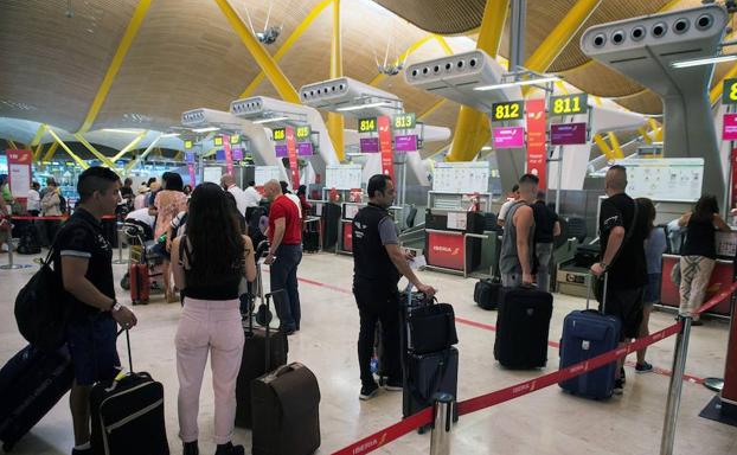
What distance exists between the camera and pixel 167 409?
317 centimetres

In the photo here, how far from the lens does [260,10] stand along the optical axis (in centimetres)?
2233

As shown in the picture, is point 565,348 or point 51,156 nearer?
point 565,348

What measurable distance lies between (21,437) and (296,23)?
24605mm

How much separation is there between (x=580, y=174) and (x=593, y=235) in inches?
177

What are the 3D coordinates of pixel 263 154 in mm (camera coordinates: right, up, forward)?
(-3884, 2698, 17512)

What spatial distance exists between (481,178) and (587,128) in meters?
2.06

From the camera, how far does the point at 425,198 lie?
13.3 meters

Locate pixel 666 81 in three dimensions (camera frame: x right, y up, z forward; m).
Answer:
(4.51, 2.22, 7.16)

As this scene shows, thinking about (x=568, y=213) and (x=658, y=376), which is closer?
(x=658, y=376)

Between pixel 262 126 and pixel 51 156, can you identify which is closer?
pixel 262 126

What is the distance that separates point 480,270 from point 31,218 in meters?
8.76

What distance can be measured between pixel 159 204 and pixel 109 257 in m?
3.43

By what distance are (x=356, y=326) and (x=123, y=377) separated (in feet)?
10.7

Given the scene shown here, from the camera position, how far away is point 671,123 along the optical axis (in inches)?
295

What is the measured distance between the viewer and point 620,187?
350 cm

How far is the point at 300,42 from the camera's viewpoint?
25596 mm

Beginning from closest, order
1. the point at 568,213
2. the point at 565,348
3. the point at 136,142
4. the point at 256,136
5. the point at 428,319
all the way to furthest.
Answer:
the point at 428,319 < the point at 565,348 < the point at 568,213 < the point at 256,136 < the point at 136,142

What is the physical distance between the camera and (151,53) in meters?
24.5

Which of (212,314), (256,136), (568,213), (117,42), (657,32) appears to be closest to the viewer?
(212,314)

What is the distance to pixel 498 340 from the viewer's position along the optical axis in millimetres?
4079

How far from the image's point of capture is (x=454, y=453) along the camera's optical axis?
2.74 metres

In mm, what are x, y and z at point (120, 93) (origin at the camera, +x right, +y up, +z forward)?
(-14700, 7962, 28004)
